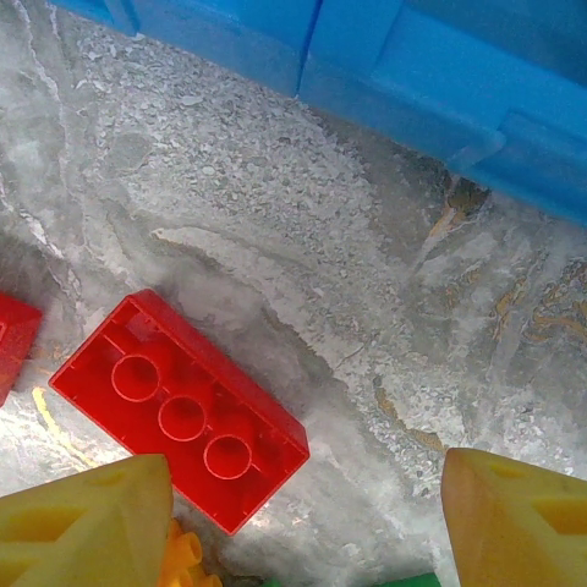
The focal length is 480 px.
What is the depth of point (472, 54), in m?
0.086
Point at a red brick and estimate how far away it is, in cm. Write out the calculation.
Position in the image: (179, 410)
Edges: (95, 333), (276, 491)
Apparent size = √((276 − 95)² + (491 − 333)²) = 240 px
Actual size ≈ 6.4 cm
Distance = focal length × actual size ÷ apparent size = 480 × 6.4 ÷ 240 = 12.8 cm
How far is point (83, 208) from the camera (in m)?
0.139
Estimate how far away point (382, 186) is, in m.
0.144
